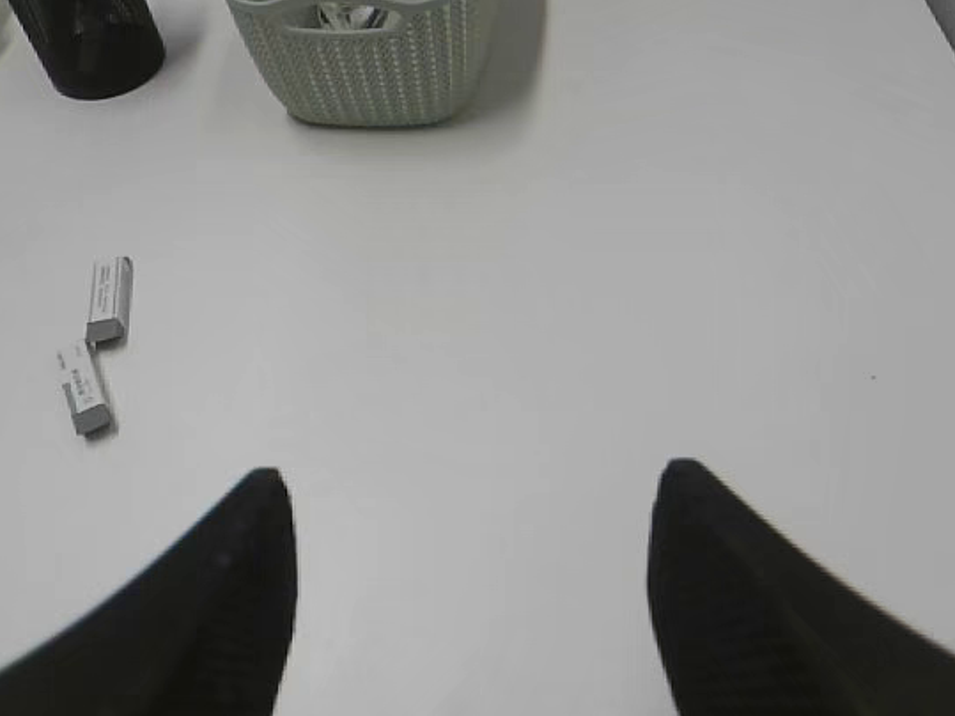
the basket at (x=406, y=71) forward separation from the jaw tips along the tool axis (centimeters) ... 41.3
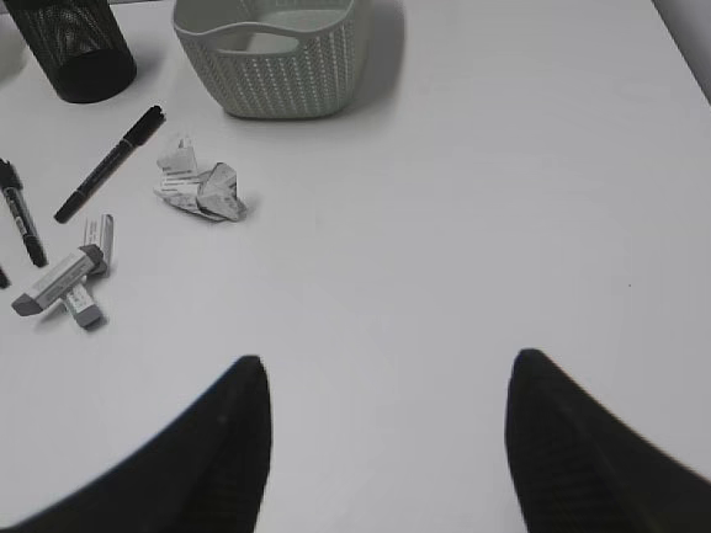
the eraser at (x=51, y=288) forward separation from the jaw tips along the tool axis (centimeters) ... 27.5
